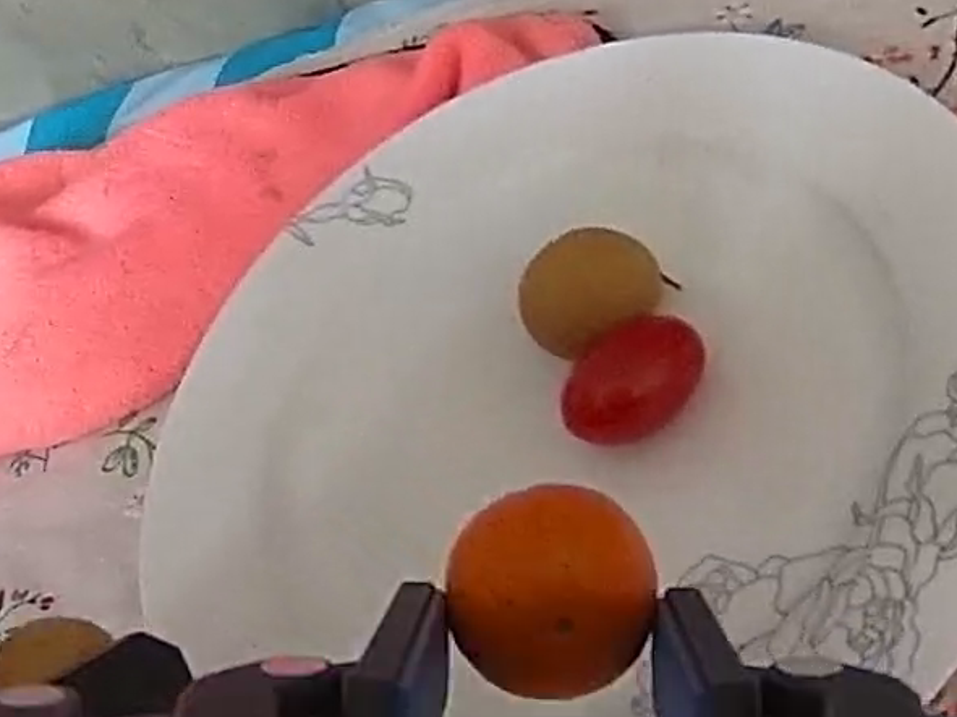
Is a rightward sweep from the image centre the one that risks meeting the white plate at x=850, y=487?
yes
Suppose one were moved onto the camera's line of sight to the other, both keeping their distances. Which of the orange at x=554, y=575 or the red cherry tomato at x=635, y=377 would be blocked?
the red cherry tomato
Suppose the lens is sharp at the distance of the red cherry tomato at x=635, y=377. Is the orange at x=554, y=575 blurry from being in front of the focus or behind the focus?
in front of the focus
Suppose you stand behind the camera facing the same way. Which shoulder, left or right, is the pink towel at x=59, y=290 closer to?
left
